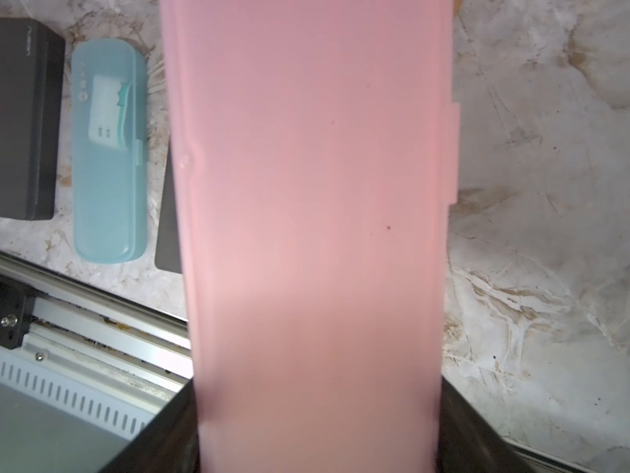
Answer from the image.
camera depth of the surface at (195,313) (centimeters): 7
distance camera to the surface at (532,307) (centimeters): 24
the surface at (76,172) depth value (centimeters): 29
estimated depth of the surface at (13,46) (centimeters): 28
